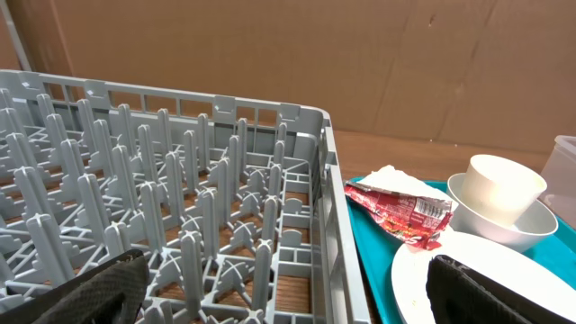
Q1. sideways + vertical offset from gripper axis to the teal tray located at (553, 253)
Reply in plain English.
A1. The in-plane displacement from the gripper axis to the teal tray located at (553, 253) amounts to 32.7 centimeters to the right and 18.6 centimeters down.

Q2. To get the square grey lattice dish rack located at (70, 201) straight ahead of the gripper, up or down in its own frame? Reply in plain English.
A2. The gripper should go down.

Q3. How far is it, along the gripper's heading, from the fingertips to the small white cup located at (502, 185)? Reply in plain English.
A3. About 19.9 centimeters along the axis.

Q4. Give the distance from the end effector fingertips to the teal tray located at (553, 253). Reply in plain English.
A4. roughly 42.7 centimeters

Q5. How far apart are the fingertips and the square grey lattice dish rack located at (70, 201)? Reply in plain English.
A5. Close to 35.7 centimeters.

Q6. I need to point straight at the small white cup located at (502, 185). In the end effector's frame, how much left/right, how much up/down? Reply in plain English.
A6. Go 23.0 centimeters to the right and 8.7 centimeters down.

